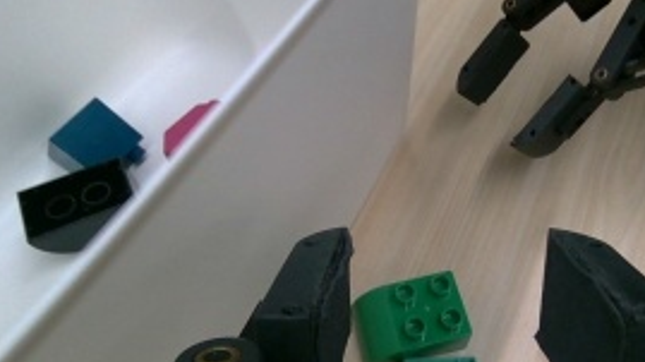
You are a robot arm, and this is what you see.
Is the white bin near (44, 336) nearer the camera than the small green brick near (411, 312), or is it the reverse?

The white bin

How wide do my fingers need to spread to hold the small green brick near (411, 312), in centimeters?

3.3 centimeters

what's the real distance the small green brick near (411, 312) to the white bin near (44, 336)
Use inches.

6.0 inches

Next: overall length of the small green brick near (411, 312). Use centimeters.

4.8 centimeters

